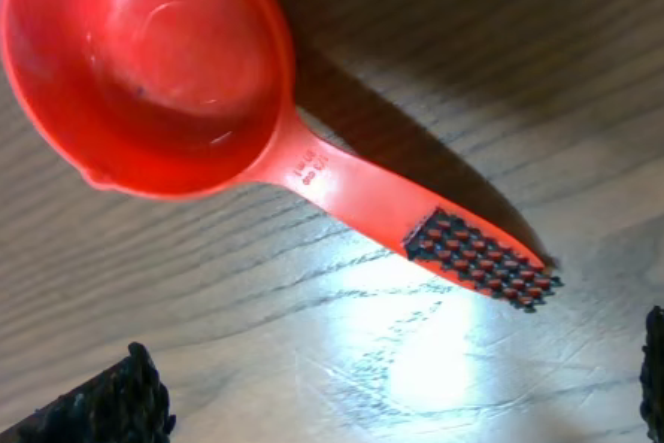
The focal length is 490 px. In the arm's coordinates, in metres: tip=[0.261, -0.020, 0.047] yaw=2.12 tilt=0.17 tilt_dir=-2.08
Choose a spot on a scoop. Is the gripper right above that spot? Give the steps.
Scoop: pixel (146, 52)
Where the gripper would land: (403, 259)
Gap right in the picture ≈ -0.072 m
Gap up in the picture ≈ 0.064 m
Picture right, in the arm's axes = (cos(yaw), sin(yaw)) = (cos(2.12), sin(2.12)) = (-0.522, 0.853)
Picture up, in the arm's axes = (-sin(yaw), cos(yaw)) = (-0.853, -0.522)
Move = gap right · picture right + gap up · picture up = -0.072 · (-0.522, 0.853) + 0.064 · (-0.853, -0.522) = (-0.017, -0.095) m
Goal = tip + move = (0.261, -0.020) + (-0.017, -0.095) = (0.244, -0.115) m
Length of the move = √((-0.017)² + (-0.095)²) = 0.097 m
Lined up (within 0.02 m)? 0.097 ≥ 0.02, so no
